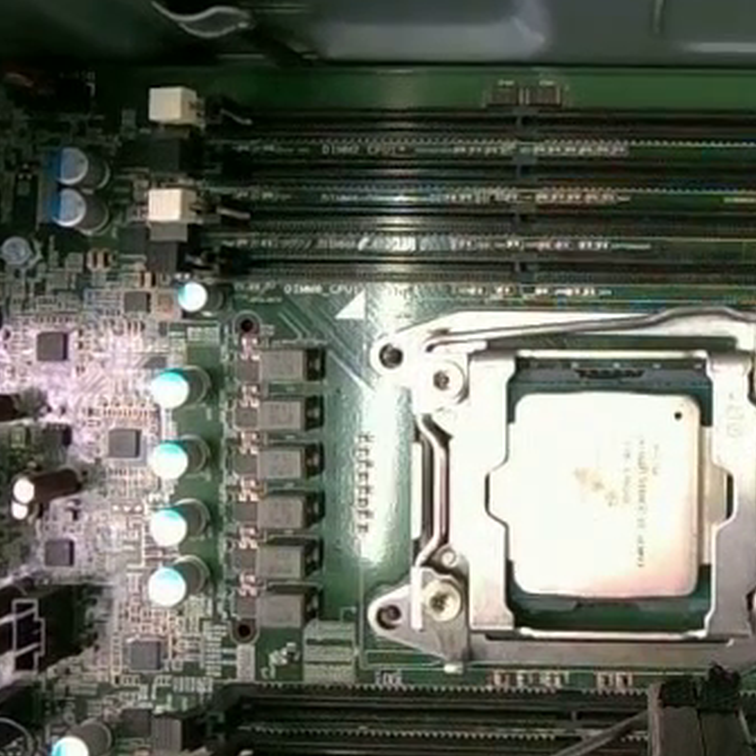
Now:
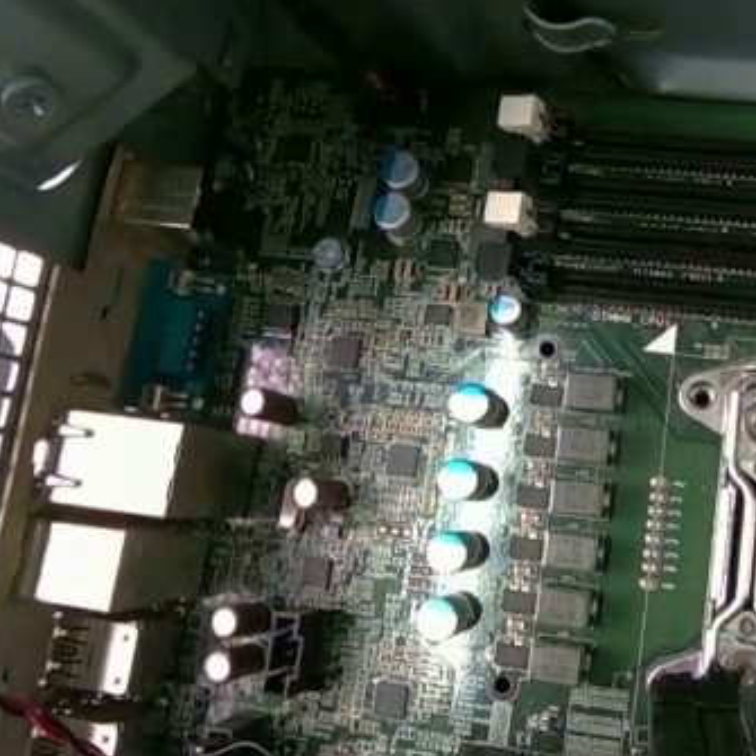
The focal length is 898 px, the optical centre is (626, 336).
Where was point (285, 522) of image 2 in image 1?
[20, 512]
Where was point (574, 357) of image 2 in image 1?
[271, 330]
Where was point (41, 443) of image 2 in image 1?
out of view
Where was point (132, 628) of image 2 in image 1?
out of view
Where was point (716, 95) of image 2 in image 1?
[383, 58]
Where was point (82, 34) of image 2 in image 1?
out of view
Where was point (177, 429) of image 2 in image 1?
out of view
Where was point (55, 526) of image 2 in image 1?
out of view
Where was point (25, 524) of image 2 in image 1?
out of view
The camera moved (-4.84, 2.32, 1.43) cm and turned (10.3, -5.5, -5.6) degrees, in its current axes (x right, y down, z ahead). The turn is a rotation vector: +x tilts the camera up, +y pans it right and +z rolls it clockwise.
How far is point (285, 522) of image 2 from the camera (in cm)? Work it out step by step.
Match in image 1: (20, 512)
Lens distortion: too large to triangulate
Depth by eye ≈ 18.0 cm
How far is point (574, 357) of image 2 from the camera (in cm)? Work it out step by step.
Match in image 1: (271, 330)
Lens distortion: small
Corrected for the turn = (271, 330) rotated by (-10.3, 5.5, 5.6) degrees = (358, 460)
Disparity in x = 358 − 574 = -216 px
Pixels from centre = 358 − 626 = -268 px
Depth = (focal length × move right − pixels from centre × move ahead) ÷ disparity = (898 × (-4.84) − (-268) × 1.43) ÷ (-216) = (-4346.32 − (-383.24)) ÷ (-216) = -3963.08 ÷ (-216) = 18.3 cm
